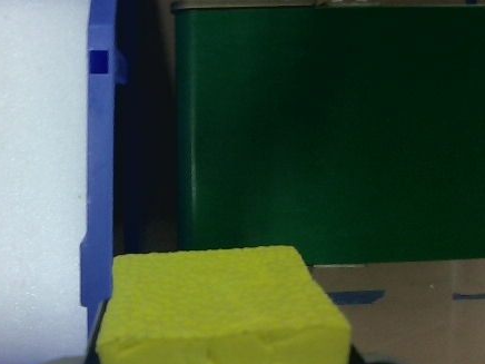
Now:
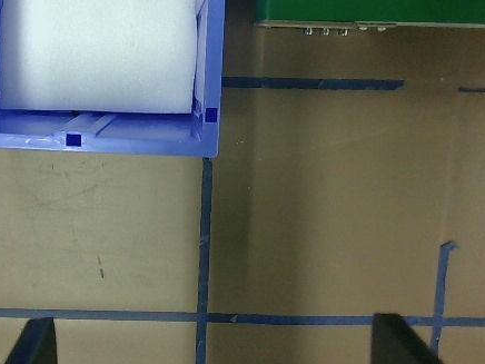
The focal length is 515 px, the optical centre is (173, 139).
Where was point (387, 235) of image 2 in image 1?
out of view
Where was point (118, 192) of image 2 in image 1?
out of view
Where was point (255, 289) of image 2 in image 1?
out of view
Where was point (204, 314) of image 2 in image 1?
out of view
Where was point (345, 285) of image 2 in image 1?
out of view
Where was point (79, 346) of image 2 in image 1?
out of view
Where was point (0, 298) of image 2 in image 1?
out of view
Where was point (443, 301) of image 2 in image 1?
out of view
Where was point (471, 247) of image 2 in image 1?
out of view
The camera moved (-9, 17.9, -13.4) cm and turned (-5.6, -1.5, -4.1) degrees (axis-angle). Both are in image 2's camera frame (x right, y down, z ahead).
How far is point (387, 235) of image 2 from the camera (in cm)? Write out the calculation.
In image 1: out of view, so can't triangulate
Depth by eye ≈ 51.0 cm
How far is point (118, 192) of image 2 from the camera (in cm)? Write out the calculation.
In image 1: out of view, so can't triangulate
Depth by eye ≈ 50.2 cm
